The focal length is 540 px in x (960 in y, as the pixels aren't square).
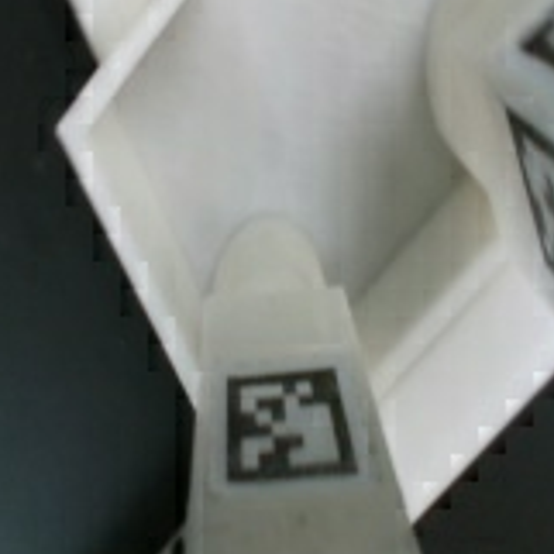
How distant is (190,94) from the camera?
0.458ft

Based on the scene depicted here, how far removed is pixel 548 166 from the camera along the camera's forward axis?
0.278ft

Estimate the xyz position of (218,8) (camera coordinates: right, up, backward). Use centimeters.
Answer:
(-1.5, 3.7, -13.6)

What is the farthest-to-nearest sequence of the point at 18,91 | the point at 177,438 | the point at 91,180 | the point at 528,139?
the point at 177,438, the point at 18,91, the point at 91,180, the point at 528,139

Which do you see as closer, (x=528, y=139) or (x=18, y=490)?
(x=528, y=139)

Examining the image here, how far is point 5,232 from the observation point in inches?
5.72

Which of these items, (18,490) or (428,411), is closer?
(428,411)

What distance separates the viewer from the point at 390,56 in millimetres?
141

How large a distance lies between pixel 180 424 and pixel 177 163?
0.044 m

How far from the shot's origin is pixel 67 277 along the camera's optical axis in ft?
0.488

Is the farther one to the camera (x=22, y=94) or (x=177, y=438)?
(x=177, y=438)

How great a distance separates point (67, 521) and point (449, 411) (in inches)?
4.43

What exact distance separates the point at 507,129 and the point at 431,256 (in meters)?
0.043

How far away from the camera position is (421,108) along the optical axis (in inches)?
5.64

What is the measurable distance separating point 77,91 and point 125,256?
3.6 cm

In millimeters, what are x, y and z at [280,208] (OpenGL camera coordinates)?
(1, 10, -147)

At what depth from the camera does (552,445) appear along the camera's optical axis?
6.60 inches

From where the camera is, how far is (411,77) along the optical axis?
5.57 inches

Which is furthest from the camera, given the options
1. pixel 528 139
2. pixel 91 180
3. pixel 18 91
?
pixel 18 91

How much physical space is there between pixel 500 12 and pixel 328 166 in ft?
0.164

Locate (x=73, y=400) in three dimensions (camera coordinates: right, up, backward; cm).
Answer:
(-5.9, -2.0, -15.6)

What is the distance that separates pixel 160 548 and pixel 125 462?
19 mm

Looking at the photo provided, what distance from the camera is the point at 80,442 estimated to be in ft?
0.520
